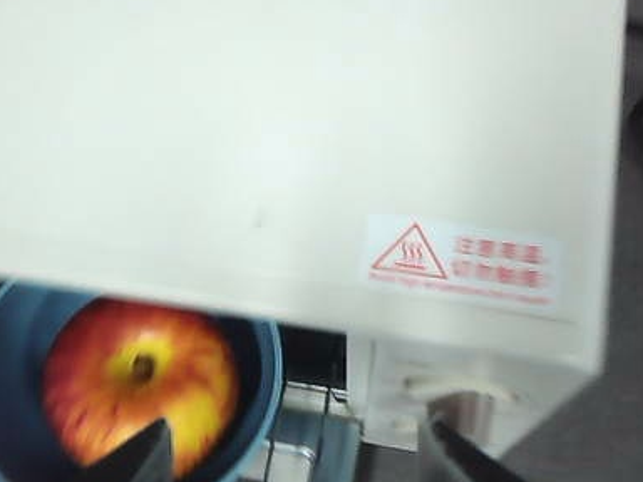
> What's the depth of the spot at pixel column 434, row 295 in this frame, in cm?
21.3
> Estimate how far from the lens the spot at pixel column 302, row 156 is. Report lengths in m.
0.231
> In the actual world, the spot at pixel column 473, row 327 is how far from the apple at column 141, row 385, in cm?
12.1
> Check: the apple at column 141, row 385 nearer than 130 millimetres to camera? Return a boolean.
False
